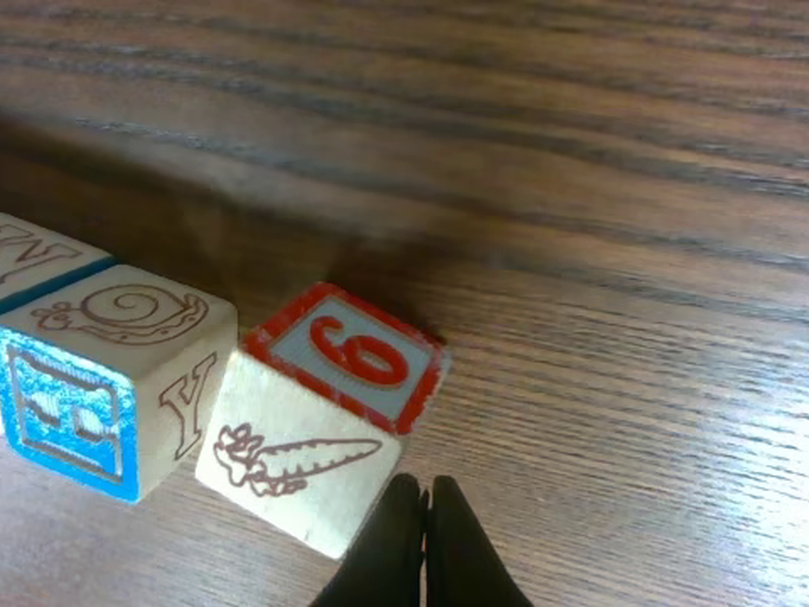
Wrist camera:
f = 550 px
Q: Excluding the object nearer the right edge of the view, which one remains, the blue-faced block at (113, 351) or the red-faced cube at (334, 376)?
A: The blue-faced block
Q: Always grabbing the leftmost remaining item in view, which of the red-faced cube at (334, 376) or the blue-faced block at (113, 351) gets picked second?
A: The red-faced cube
